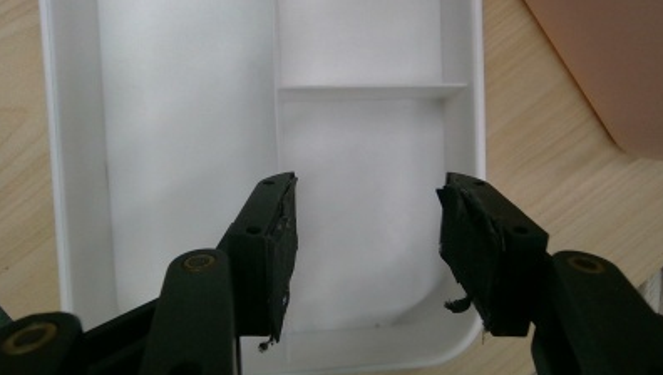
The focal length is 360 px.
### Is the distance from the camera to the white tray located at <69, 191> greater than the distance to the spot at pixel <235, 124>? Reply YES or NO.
NO

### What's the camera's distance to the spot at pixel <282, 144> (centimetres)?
15.3 cm

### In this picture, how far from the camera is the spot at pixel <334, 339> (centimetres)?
15.8 cm

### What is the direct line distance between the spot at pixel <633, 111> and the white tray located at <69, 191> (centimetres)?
22.2 cm

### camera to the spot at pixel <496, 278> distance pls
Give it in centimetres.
7.4 cm

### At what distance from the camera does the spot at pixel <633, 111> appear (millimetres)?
147 mm

